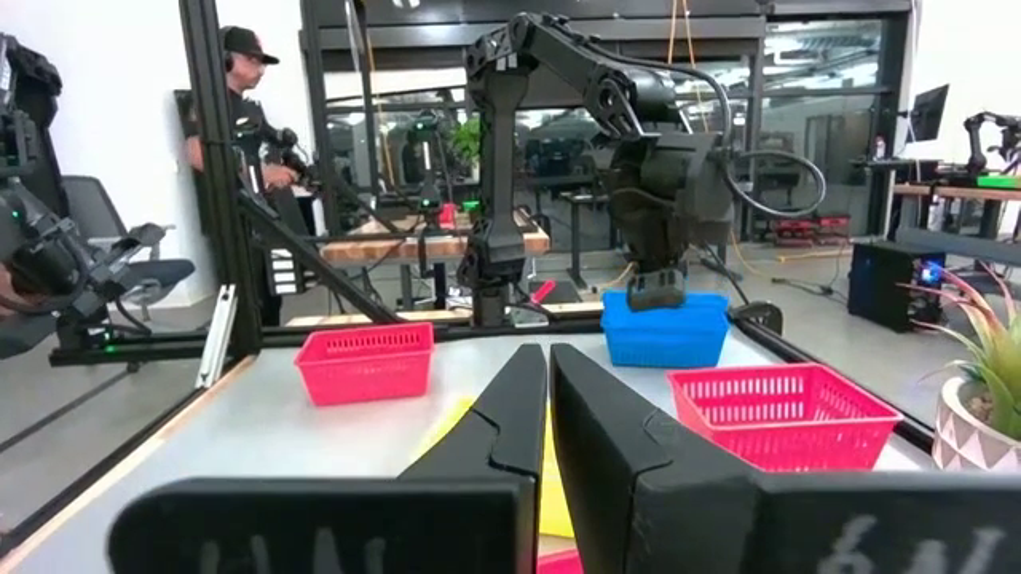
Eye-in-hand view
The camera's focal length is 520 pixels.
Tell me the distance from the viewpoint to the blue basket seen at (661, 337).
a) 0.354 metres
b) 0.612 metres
b)

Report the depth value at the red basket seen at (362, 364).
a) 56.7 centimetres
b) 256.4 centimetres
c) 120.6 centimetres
a)

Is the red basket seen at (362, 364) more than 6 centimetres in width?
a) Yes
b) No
a)

